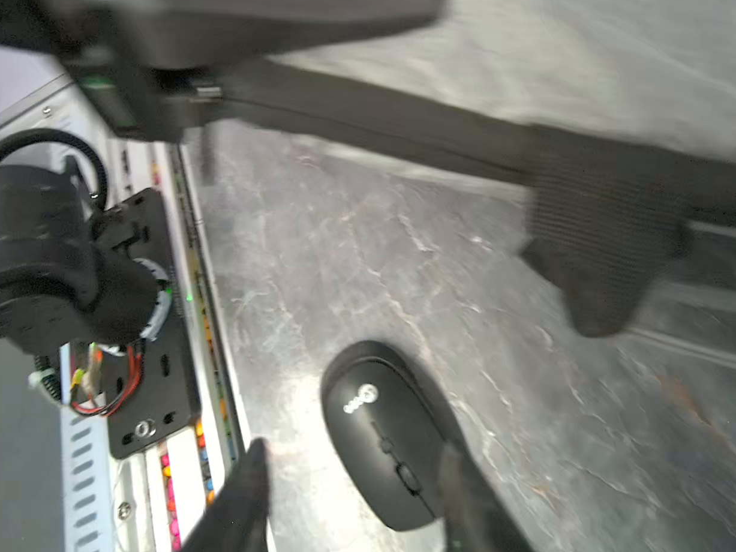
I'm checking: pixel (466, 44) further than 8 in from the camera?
no

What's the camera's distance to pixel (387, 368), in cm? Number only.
24.1

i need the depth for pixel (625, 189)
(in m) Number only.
0.104

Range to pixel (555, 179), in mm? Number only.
107

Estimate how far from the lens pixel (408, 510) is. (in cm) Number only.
23.4

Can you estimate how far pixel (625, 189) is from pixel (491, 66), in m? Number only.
0.049

